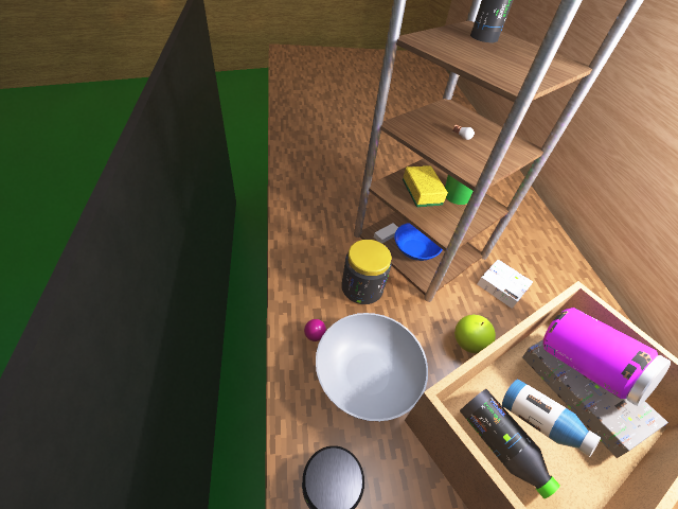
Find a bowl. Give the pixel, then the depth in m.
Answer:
[415,243], 0.831 m

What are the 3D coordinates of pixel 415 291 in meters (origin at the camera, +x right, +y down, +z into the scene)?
(0.160, 0.076, 0.755)

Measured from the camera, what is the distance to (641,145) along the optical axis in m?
0.749

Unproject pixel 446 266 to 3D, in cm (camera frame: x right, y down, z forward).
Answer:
(19.4, 2.2, 65.5)

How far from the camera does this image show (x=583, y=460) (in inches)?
22.17

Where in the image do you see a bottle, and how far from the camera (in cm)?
[549, 418], 50.6 cm

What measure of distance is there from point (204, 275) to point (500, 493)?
1106mm

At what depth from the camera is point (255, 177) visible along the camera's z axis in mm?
2382

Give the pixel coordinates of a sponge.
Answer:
[424,186]

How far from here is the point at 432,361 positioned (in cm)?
65.5

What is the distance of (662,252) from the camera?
0.714 meters

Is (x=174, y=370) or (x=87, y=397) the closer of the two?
(x=87, y=397)

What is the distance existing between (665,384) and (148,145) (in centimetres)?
105.6

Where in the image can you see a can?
[333,479]

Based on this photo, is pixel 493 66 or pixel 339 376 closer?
pixel 493 66

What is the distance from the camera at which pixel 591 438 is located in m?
0.481

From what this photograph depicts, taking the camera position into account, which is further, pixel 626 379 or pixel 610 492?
pixel 610 492

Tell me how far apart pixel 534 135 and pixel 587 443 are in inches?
34.37

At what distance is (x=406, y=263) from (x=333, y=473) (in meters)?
0.438

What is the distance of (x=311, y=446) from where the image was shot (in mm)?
545

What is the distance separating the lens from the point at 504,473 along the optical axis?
1.777ft
